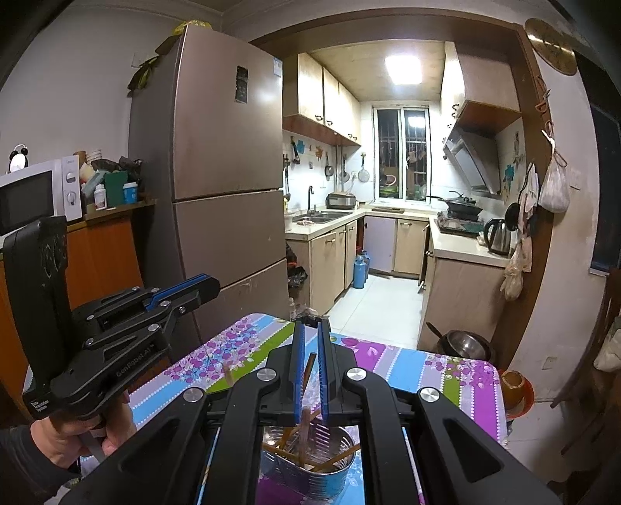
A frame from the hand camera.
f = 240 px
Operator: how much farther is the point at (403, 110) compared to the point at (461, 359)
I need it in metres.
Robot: 2.07 m.
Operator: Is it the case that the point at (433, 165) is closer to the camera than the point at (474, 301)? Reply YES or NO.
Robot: NO.
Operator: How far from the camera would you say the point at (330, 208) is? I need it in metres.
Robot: 2.96 m.
